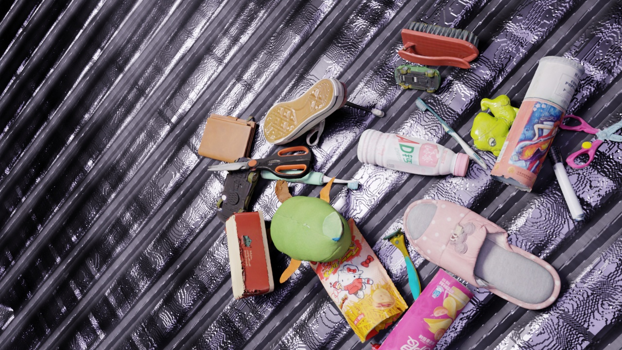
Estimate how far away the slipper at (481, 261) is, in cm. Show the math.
Opposite edges: (405, 210), (558, 296)
True size across the line of sight: about 29.5 cm
Size in the image = sqrt((558 - 405)^2 + (296 - 210)^2) = 176 px
Focal length: about 450 px
Distance = focal length * true size / size in the image = 450 * 29.5 / 176 = 75.4 cm
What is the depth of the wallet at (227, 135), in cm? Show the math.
Opposite edges: (203, 130), (252, 143)
True size across the line of sight: about 11.5 cm
Size in the image = sqrt((252 - 203)^2 + (143 - 130)^2) = 51 px
Distance = focal length * true size / size in the image = 450 * 11.5 / 51 = 101.5 cm
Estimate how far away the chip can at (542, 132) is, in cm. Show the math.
Opposite edges: (565, 57), (509, 184)
True size across the line of sight: about 22.9 cm
Size in the image = sqrt((565 - 509)^2 + (184 - 57)^2) = 139 px
Distance = focal length * true size / size in the image = 450 * 22.9 / 139 = 74.1 cm
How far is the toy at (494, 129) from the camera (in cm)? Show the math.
Opposite edges: (504, 94), (480, 150)
True size across the line of sight: about 10.7 cm
Size in the image = sqrt((504 - 480)^2 + (150 - 94)^2) = 61 px
Distance = focal length * true size / size in the image = 450 * 10.7 / 61 = 78.9 cm
